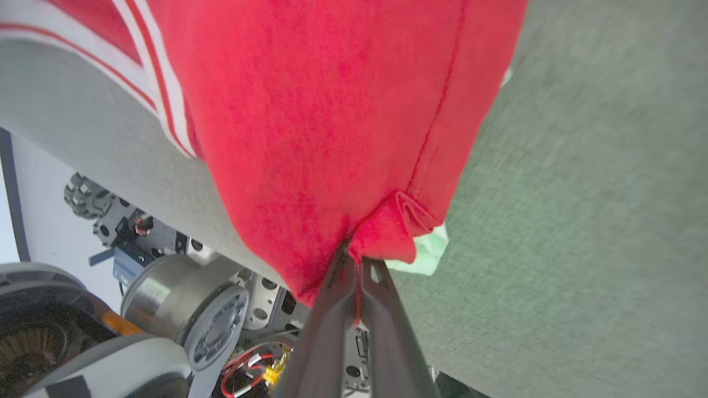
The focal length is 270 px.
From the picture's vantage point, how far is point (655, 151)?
0.088m

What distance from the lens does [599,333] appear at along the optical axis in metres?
0.114

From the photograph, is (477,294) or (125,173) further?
(125,173)

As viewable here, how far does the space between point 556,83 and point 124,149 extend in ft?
0.749

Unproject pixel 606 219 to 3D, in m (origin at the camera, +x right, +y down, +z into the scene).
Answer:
(0.094, 0.008, 0.099)

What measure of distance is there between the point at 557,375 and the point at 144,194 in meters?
0.262

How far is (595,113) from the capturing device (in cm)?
9.0

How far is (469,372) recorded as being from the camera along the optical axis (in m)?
0.149

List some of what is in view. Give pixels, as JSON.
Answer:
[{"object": "garment", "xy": [332, 110]}]

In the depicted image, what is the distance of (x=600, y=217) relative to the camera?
0.325 ft

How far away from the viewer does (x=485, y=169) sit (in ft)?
0.349

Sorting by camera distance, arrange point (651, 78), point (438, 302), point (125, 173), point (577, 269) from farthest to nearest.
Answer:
point (125, 173)
point (438, 302)
point (577, 269)
point (651, 78)

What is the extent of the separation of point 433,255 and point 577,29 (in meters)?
0.095

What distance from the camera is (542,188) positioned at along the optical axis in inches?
4.02

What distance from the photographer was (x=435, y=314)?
0.137 m

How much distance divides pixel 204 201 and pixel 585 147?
188 mm

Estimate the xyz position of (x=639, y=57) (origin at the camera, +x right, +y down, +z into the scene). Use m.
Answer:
(0.091, -0.045, 0.082)

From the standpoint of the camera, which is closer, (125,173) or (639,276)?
(639,276)
